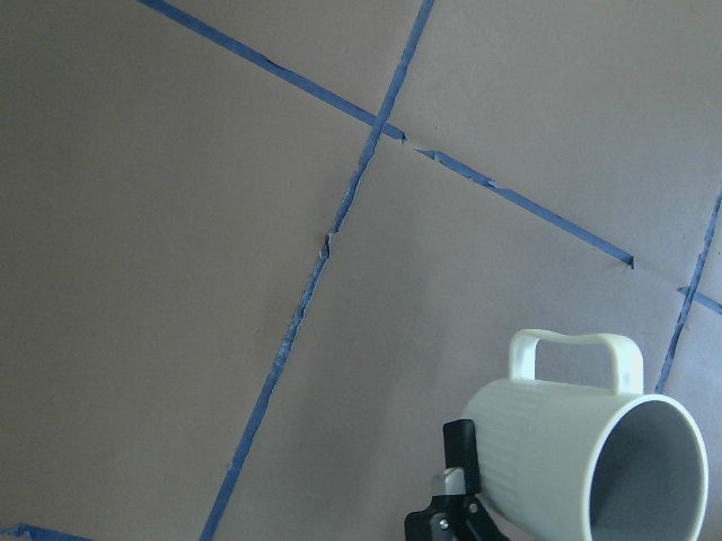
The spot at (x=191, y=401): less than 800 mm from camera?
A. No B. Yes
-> B. Yes
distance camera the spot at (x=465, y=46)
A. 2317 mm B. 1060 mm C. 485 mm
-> C. 485 mm
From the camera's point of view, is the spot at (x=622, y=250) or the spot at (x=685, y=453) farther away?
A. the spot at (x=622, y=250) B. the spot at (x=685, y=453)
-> A. the spot at (x=622, y=250)
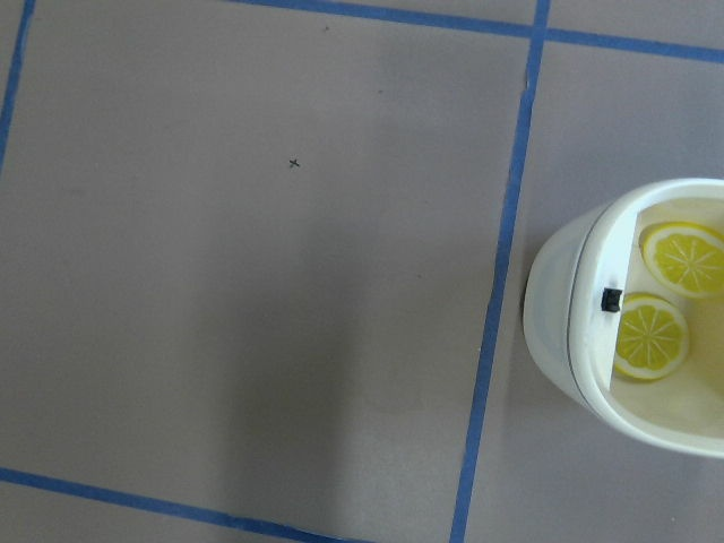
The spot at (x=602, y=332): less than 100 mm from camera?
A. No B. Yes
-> A. No
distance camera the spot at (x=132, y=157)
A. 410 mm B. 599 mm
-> A. 410 mm
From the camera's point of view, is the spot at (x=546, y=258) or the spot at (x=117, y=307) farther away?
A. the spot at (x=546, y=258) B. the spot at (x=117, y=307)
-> B. the spot at (x=117, y=307)
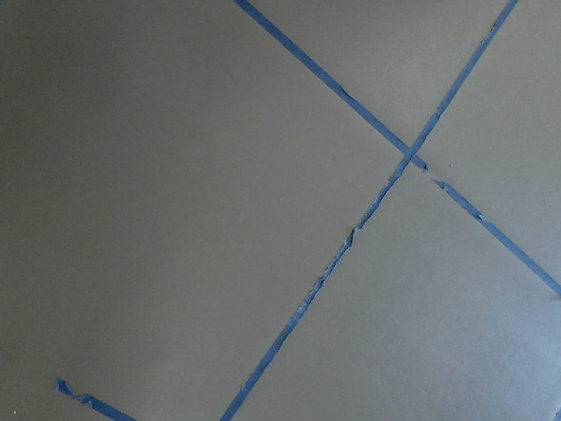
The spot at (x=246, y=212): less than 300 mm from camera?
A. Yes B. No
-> B. No
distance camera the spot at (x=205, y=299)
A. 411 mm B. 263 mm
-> A. 411 mm
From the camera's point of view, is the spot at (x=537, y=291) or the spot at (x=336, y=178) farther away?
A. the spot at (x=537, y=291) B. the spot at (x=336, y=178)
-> A. the spot at (x=537, y=291)
